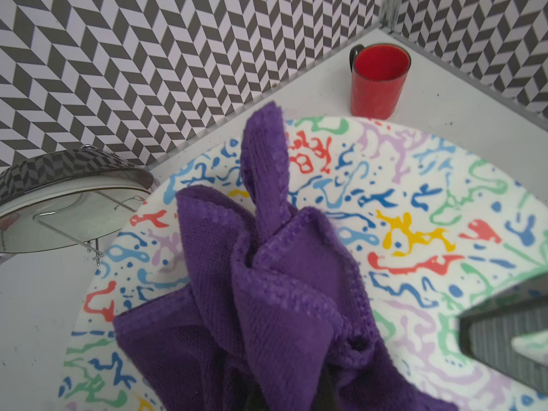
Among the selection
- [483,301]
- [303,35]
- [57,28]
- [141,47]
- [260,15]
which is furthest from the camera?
[303,35]

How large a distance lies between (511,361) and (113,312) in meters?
0.17

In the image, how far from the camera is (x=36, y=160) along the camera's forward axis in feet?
0.79

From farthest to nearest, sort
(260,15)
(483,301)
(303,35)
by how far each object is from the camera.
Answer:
(303,35) → (260,15) → (483,301)

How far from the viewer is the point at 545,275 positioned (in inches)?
3.63

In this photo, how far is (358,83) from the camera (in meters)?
0.40

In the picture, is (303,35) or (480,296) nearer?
(480,296)

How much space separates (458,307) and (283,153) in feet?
0.33

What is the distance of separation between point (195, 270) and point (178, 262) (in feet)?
0.17

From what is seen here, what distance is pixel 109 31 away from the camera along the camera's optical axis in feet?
1.07

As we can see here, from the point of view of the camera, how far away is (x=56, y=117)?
360 millimetres

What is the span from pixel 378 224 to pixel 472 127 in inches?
17.42

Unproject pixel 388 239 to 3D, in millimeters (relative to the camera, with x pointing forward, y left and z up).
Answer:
(117, -56, -16)

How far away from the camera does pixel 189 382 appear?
0.09 meters

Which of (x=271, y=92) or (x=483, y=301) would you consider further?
(x=271, y=92)

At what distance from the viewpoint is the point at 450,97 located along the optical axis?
1.494 feet

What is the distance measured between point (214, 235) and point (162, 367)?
0.188 ft

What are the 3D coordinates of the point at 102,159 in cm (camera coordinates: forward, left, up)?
(27.7, 20.6, 5.1)

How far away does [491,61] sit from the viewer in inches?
18.88

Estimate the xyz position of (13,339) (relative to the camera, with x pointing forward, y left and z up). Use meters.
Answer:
(0.373, 0.435, -0.209)

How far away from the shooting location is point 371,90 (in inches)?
15.67

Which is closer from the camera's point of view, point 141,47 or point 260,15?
point 141,47

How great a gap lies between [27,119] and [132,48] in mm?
183
